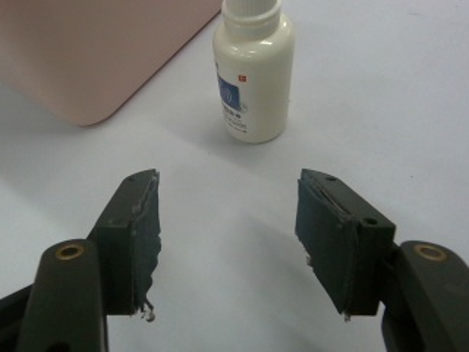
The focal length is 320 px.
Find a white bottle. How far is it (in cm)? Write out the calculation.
Position in the image: (252, 69)
Edges: (216, 71), (290, 71)
Size in the image = 290 - 216 = 74 px
Real size ≈ 2.9 cm
Distance = focal length · real size / size in the image = 320 · 2.9 / 74 = 12.5 cm
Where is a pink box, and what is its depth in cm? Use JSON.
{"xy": [68, 50], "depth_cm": 13.8}
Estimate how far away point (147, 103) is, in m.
0.180
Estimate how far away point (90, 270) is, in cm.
6.0
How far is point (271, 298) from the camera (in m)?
0.119
